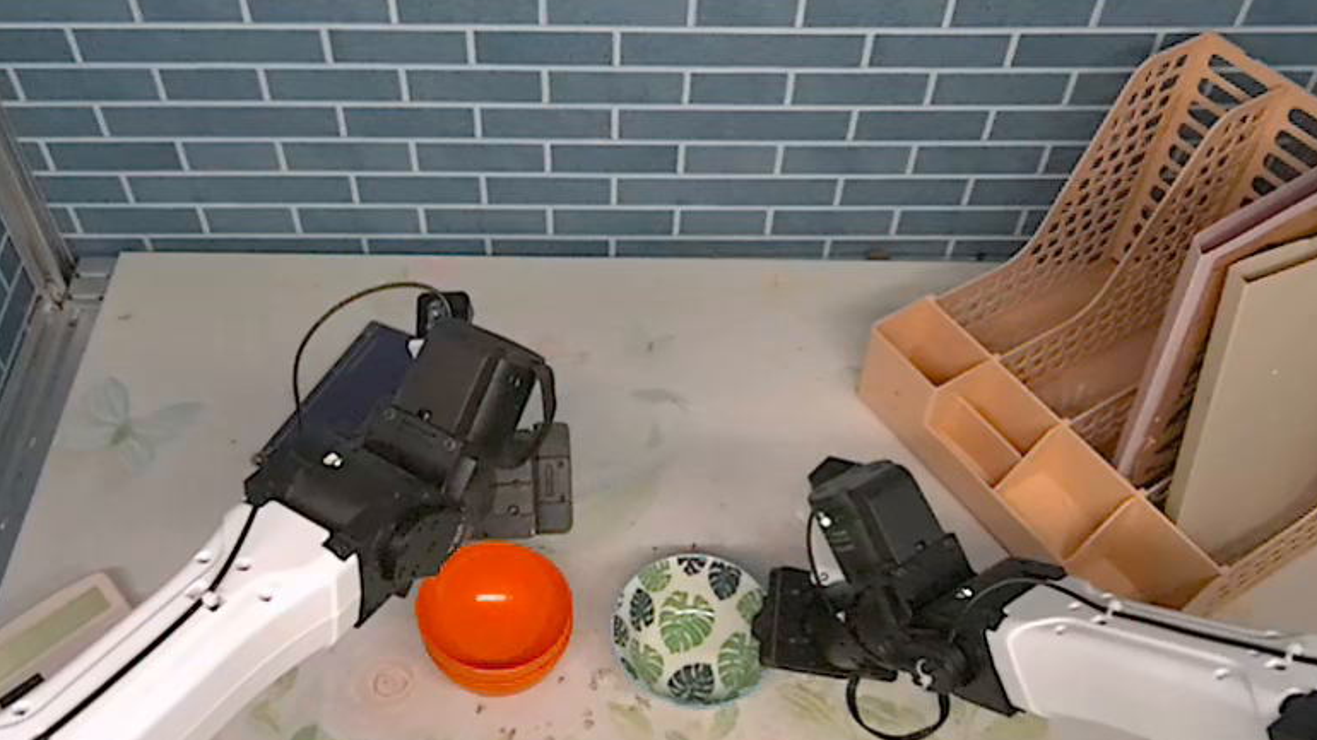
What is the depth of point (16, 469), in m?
1.112
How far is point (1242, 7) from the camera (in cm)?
105.8
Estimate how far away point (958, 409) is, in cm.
104.7
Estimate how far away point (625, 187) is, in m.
1.201
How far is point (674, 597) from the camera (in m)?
0.963
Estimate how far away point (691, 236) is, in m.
1.247
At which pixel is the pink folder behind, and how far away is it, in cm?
(1153, 433), 94.0 cm
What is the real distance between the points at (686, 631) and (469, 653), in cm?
16.9
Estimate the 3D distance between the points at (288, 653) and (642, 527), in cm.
53.5
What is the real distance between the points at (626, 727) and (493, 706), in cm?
10.1
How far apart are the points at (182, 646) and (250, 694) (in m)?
0.044
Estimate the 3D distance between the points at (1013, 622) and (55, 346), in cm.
93.3
